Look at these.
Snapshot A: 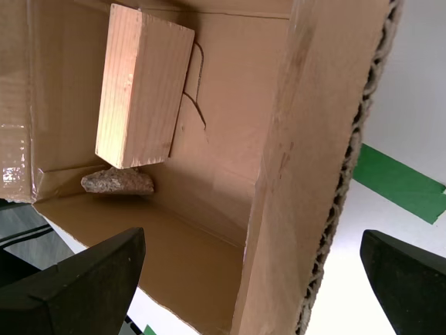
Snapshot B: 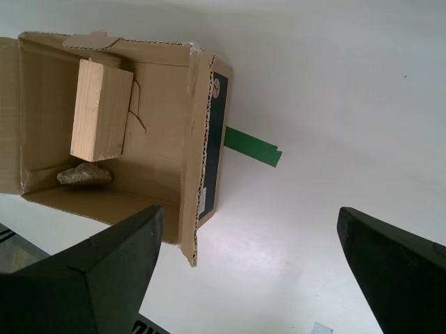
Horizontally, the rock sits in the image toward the left.
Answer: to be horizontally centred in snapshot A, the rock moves right.
